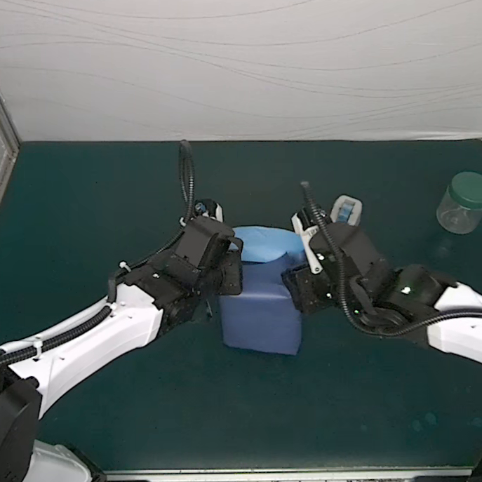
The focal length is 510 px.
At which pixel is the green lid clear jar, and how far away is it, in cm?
(463, 208), 102.7 cm
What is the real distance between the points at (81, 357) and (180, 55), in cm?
75.2
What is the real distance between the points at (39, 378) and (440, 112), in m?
1.066
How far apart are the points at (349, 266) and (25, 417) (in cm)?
36.4
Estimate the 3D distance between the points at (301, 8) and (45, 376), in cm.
80.8
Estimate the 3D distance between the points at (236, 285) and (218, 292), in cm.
4.4
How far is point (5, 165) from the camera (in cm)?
125.1
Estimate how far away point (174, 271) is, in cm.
66.7
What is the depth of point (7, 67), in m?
1.104
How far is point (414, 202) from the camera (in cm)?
107.6
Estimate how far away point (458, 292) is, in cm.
55.9
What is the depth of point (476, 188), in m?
1.020
